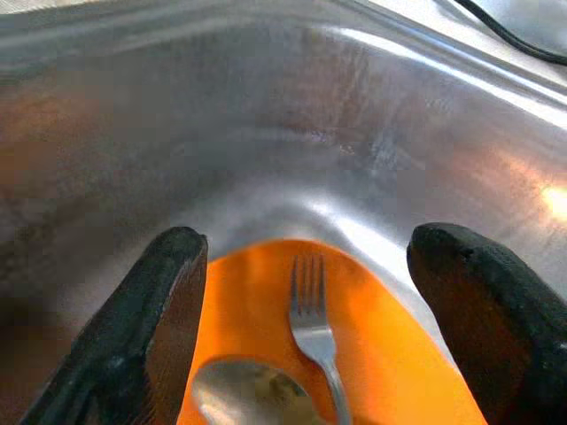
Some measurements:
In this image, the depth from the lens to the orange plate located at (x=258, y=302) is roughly 21.0cm.
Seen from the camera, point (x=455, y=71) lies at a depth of 23.2cm.
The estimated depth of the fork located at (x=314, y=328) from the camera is 20.6cm.
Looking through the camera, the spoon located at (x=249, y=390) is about 17.2cm away.
